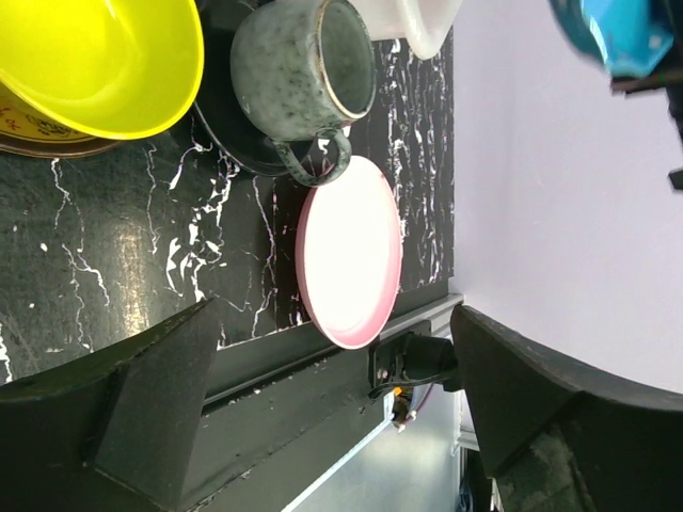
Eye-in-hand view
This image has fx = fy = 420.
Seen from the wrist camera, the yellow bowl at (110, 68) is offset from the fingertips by 125 millimetres left.
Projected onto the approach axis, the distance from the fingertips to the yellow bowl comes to 140 millimetres.
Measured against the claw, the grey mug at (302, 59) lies left.
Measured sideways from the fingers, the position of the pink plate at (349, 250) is 7 millimetres right.
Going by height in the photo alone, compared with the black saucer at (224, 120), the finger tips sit lower.
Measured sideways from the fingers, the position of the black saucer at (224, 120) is 83 millimetres left.
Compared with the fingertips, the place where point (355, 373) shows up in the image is lower.
